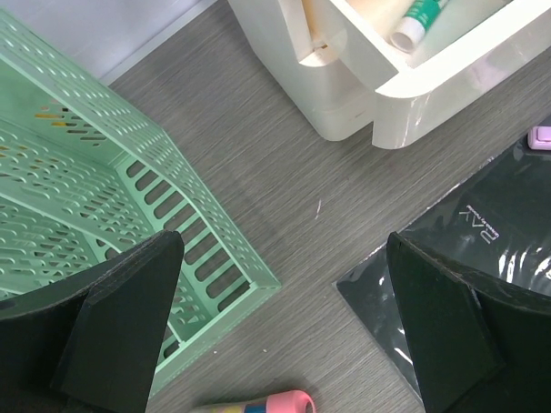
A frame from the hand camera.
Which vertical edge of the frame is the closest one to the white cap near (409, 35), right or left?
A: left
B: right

B

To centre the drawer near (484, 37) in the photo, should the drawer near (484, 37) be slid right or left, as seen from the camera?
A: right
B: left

B

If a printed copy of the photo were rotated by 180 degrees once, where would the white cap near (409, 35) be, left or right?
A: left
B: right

A

